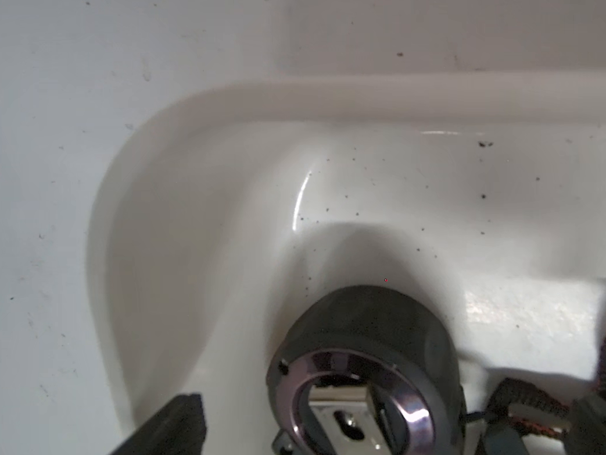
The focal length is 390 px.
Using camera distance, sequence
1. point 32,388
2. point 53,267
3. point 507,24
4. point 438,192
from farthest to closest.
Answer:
point 32,388, point 53,267, point 438,192, point 507,24

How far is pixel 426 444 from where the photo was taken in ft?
0.373

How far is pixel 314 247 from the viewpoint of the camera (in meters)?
0.147

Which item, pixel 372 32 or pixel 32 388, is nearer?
pixel 372 32

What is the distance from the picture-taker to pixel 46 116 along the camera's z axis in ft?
0.632

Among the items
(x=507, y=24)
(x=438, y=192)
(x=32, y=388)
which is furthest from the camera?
(x=32, y=388)

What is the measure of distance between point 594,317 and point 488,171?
0.181ft

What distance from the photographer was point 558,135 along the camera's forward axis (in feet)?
0.324

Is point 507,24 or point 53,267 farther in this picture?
point 53,267

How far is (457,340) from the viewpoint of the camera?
0.135 metres

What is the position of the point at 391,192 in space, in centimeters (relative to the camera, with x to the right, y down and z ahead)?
(3.0, -1.1, 12.8)

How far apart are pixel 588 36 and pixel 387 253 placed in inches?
3.40

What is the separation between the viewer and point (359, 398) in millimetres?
113

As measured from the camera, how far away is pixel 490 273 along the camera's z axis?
0.121 metres

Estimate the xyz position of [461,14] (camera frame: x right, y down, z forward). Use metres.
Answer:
(0.045, -0.057, 0.101)

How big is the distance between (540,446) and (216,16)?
18.4 cm

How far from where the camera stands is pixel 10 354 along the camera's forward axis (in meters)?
0.277

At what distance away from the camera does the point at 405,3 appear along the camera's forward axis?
0.107 metres

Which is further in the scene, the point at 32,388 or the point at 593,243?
the point at 32,388

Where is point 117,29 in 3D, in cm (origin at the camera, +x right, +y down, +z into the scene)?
(-6.8, -7.0, 15.9)

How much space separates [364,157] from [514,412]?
0.314 ft

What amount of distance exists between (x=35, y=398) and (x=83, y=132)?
176 millimetres
